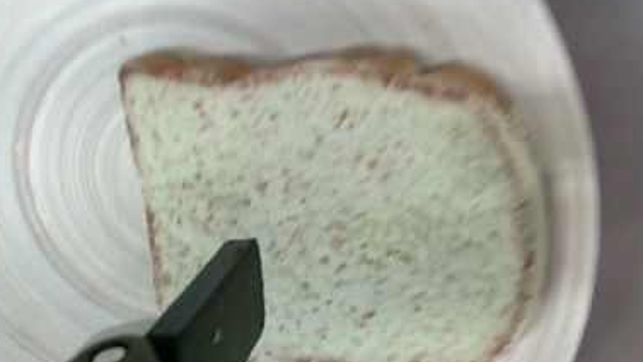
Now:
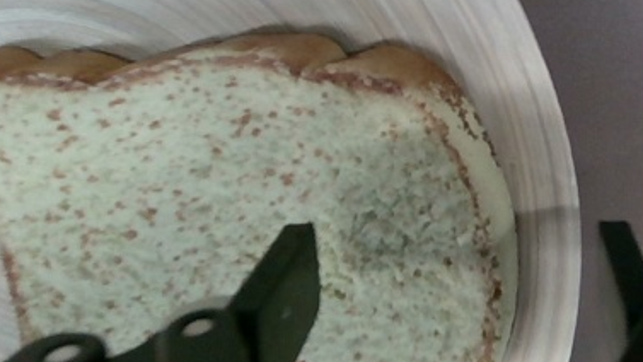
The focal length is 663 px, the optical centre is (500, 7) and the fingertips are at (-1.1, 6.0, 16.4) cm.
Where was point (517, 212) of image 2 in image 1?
[548, 188]
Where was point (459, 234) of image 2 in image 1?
[503, 213]
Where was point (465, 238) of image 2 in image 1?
[507, 215]
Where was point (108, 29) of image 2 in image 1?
[237, 40]
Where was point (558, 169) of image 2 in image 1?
[581, 154]
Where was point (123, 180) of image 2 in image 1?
[245, 158]
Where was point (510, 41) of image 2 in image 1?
[549, 60]
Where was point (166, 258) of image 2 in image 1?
[272, 222]
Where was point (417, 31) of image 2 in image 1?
[477, 53]
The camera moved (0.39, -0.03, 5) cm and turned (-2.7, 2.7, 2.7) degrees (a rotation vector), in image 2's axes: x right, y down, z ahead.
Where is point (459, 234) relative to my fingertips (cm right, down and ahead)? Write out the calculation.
Match in image 1: (503, 213)
Lens distortion: small
Without the rotation = (503, 213) rotated by (2.7, -2.7, -2.7) degrees = (481, 180)
Shift in y = 180 − 234 = -54 px
Pixels from centre = 180 − 7 = 173 px
Depth = (focal length × move down − pixels from centre × move ahead) ÷ shift = (663 × (-0.03) − 173 × 5) ÷ (-54) = (-19.89 − 865) ÷ (-54) = -884.89 ÷ (-54) = 16.4 cm
Right of the camera = (x − centre x) × depth ÷ focal length = (459 − 500) × 16.4 ÷ 663 = -1.0 cm
Down from the camera = (y − centre y) × depth ÷ focal length = (234 − 7) × 16.4 ÷ 663 = 5.6 cm
From the fingertips = (right, down, depth) − fingertips = (-1.0, 5.6, 16.4) − (-1.1, 6.0, 16.4) = (0.1, -0.4, 0.0) cm
Between the fingers? yes
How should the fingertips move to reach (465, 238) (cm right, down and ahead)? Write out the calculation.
Match in image 1: (507, 215)
Lens distortion: small
Without the rotation = (507, 215) rotated by (2.7, -2.7, -2.7) degrees = (485, 181)
Shift in y = 181 − 238 = -57 px
Pixels from centre = 181 − 7 = 174 px
Depth = (focal length × move down − pixels from centre × move ahead) ÷ shift = (663 × (-0.03) − 174 × 5) ÷ (-57) = (-19.89 − 870) ÷ (-57) = -889.89 ÷ (-57) = 15.6 cm
Right of the camera = (x − centre x) × depth ÷ focal length = (465 − 500) × 15.6 ÷ 663 = -0.8 cm
Down from the camera = (y − centre y) × depth ÷ focal length = (238 − 7) × 15.6 ÷ 663 = 5.4 cm
From the fingertips = (right, down, depth) − fingertips = (-0.8, 5.4, 15.6) − (-1.1, 6.0, 16.4) = (0.3, -0.6, -0.8) cm
Between the fingers? yes
